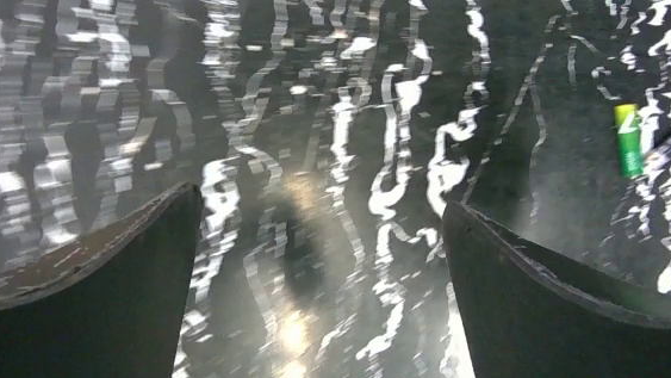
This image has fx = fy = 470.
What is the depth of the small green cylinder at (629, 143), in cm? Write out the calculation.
Physical size ≈ 4.4 cm
Edge pixels: (625, 104), (633, 177)
Apparent size = sqrt((633 - 625)^2 + (177 - 104)^2) = 73 px
Depth = focal length * physical size / apparent size = 470 * 4.4 / 73 = 28.3 cm
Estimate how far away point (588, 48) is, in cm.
28.8
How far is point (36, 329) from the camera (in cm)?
6.9
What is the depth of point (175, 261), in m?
0.127
